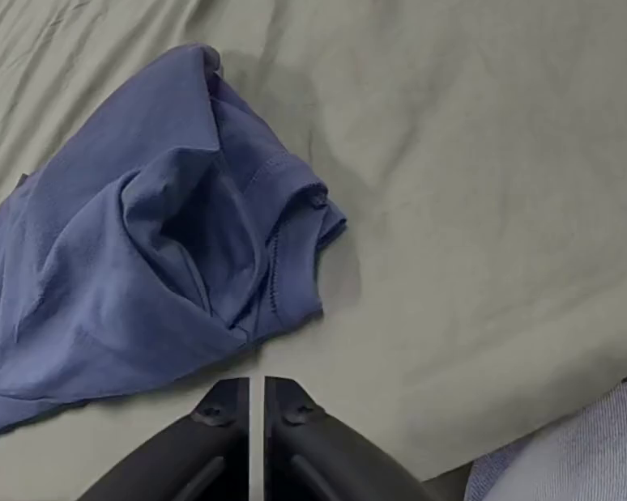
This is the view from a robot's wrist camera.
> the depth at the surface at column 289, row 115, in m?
0.200 meters.
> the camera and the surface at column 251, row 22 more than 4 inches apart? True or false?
True.
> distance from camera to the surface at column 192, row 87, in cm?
17.3 centimeters.
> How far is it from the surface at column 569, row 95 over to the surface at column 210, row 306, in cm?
15.6 centimeters.
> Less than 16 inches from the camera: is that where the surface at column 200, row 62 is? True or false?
True.
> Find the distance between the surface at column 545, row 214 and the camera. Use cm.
14.6 centimeters.
